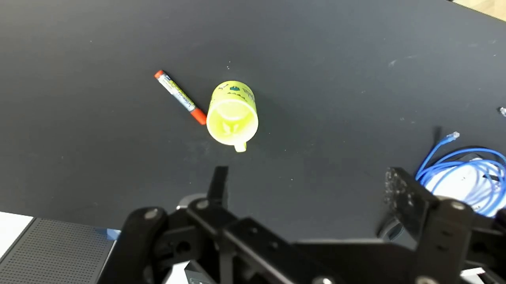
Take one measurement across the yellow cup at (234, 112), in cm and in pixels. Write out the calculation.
Physical size ≈ 11.9 cm
Opposite edges: (226, 144), (242, 82)
Size in pixels = sqrt((242 - 226)^2 + (144 - 82)^2) = 64 px
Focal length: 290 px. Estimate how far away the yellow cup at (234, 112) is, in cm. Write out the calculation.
Distance from the camera = focal length * physical size / size in pixels = 290 * 11.9 / 64 = 53.9 cm
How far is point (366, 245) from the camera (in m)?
0.095
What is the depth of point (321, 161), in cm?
65.4
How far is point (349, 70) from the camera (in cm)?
54.8
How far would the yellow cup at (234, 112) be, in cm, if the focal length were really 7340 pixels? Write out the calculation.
Distance from the camera = focal length * physical size / size in pixels = 7340 * 11.9 / 64 = 1364.8 cm
